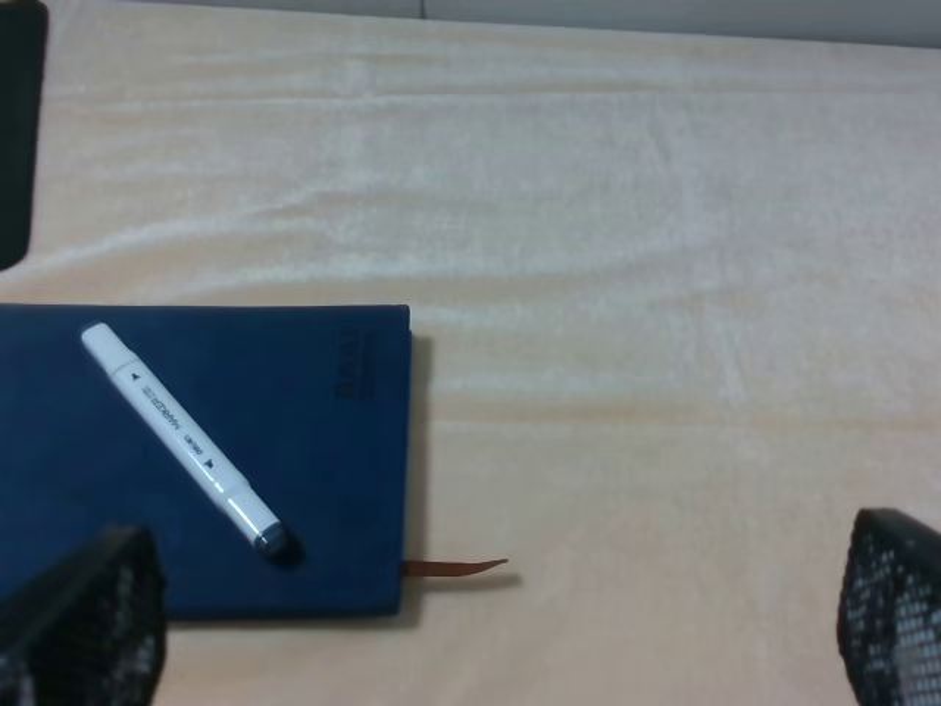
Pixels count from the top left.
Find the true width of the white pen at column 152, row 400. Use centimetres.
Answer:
I'd estimate 1.5 centimetres.
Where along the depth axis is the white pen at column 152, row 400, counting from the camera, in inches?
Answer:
15.5 inches, roughly.
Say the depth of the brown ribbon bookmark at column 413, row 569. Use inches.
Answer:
Approximately 14.6 inches.
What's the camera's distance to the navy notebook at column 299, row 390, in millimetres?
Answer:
Somewhere near 416 millimetres.
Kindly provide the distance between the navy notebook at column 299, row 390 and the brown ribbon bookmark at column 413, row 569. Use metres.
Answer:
The distance is about 0.102 metres.
